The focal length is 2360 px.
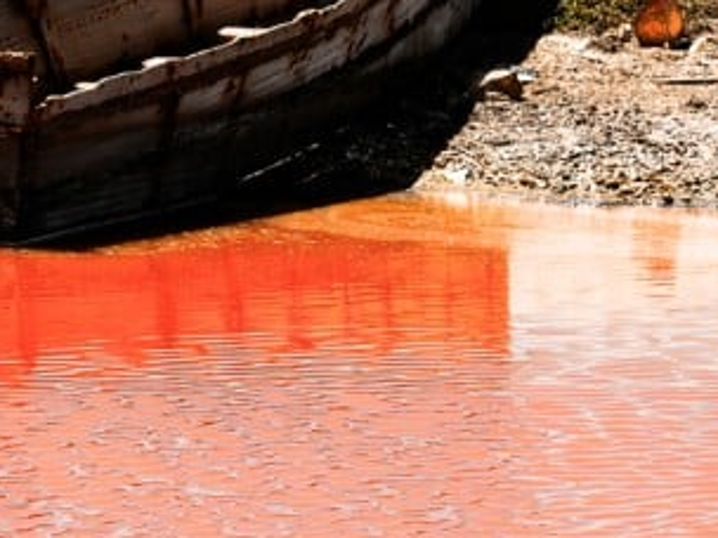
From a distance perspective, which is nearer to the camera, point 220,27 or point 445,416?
point 445,416

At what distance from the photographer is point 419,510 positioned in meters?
9.13

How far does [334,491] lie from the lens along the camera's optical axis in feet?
30.6

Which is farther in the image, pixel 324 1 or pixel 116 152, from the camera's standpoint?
pixel 324 1

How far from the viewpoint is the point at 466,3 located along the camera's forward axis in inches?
682

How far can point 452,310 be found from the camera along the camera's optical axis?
41.0 ft

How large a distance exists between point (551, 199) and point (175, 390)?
5151 mm

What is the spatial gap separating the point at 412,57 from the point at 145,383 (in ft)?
19.4

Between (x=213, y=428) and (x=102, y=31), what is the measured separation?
21.1 feet

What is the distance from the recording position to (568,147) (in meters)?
15.8

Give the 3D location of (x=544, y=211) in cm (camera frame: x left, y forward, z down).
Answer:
(-118, 1510, -37)

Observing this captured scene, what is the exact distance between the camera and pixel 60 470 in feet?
31.1

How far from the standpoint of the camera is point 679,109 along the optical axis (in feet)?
53.1

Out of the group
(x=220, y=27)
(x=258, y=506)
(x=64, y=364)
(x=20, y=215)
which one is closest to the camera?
(x=258, y=506)

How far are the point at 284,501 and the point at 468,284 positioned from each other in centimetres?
410

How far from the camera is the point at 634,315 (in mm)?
12341

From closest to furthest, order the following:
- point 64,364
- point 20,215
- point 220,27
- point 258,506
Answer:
point 258,506, point 64,364, point 20,215, point 220,27

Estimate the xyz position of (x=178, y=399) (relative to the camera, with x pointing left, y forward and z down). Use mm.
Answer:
(809, 10591, 587)

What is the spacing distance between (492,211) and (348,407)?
4681 millimetres

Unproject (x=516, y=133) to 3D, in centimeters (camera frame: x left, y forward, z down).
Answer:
(-106, 1604, -92)

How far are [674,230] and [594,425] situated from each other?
442 cm

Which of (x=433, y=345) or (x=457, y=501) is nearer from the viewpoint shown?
(x=457, y=501)

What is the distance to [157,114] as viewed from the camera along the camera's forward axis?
550 inches
